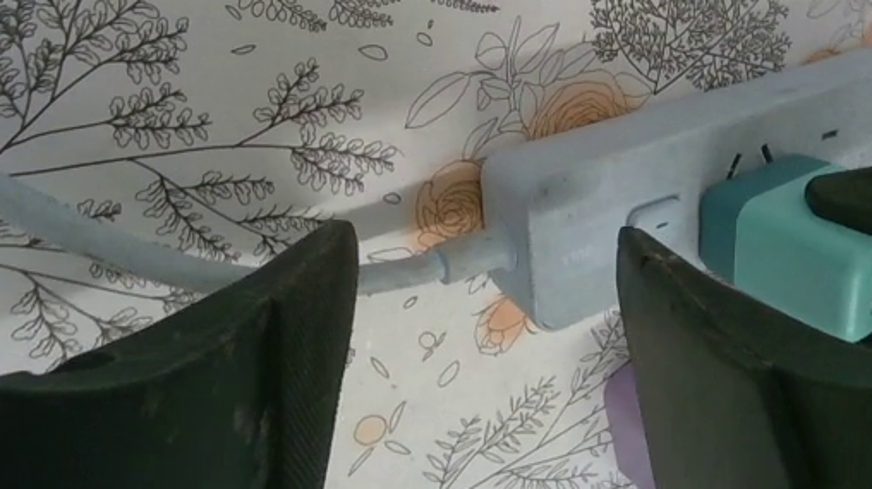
Operator: The gripper must shift which way to line up with the grey power strip at (709, 126), left or right?
Robot: Right, judging by the image.
